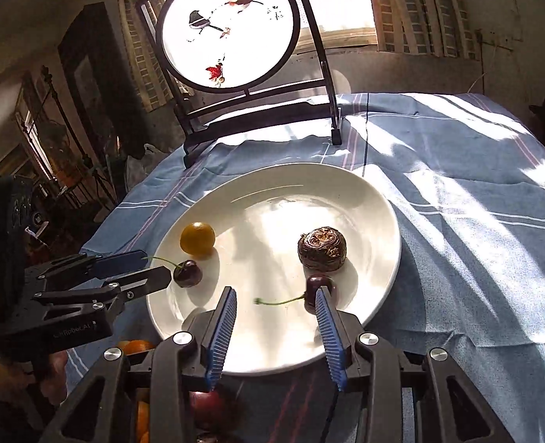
farther from camera: the surface at (433, 236) or the surface at (286, 372)?
[1] the surface at (286, 372) [2] the surface at (433, 236)
2

I want to know how far the surface at (425, 103) is from the camera.
[1] 18.2in [2] 38.9in [3] 83.2in
1

Tell me whether the surface at (284, 412) is closer to the camera than the surface at (464, 271).
[1] Yes [2] No
1

need distance the surface at (425, 103) to the surface at (433, 236)
[1] 18.1in [2] 8.7in
1

Between the surface at (286, 372) and the surface at (361, 196), how far is it?
[1] 1.6in [2] 4.4in [3] 2.6in [4] 7.4in
4

Depth estimate for the surface at (328, 246), please.
[1] 7.8in [2] 13.0in
1

Roughly how far is the surface at (464, 271) from the surface at (284, 412) in the actual scene?
[1] 7.6in [2] 15.8in
1

How far off is the surface at (361, 196) from whoever took this picture?
[1] 9.7in [2] 6.3in [3] 4.0in
1

